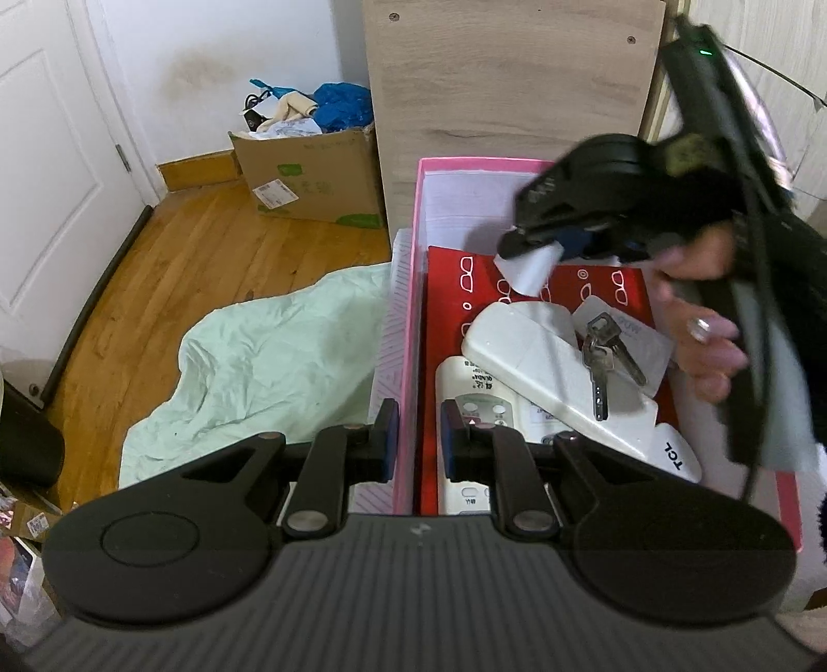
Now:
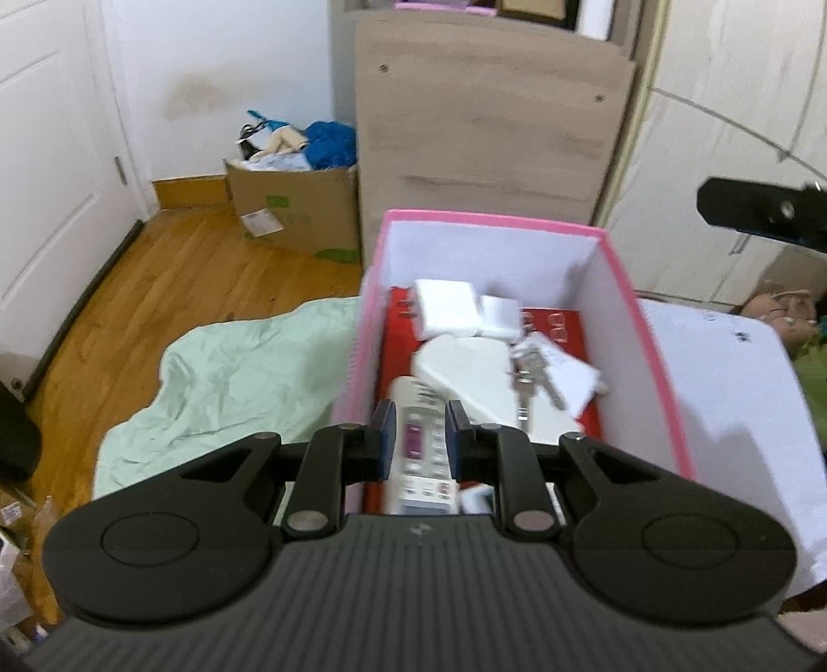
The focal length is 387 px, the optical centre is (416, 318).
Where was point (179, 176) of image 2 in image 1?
[185, 156]
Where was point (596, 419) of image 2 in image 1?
[671, 398]
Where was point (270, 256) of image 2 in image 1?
[288, 227]
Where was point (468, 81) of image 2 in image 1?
[488, 25]
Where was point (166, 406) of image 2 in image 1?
[186, 397]
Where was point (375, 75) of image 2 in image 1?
[385, 25]
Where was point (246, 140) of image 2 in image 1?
[251, 110]
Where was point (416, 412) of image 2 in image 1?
[472, 401]
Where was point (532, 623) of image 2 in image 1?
on the gripper
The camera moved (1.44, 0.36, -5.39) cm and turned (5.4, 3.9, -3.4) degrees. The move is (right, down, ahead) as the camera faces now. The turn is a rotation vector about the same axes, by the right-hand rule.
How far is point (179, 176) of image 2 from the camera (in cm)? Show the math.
In image 1: (185, 156)
Lens distortion: too large to triangulate
Estimated depth ≈ 107.2 cm
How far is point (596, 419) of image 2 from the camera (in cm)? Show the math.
In image 1: (671, 398)
Lens distortion: too large to triangulate
Estimated depth ≈ 30.8 cm
